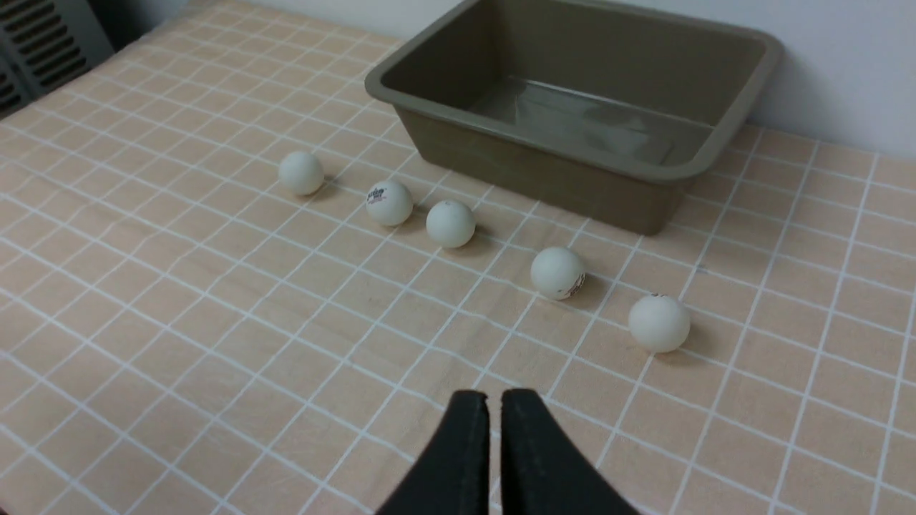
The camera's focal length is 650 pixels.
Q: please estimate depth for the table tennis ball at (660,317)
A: 42.4 cm
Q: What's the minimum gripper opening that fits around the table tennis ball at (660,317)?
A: 3.9 cm
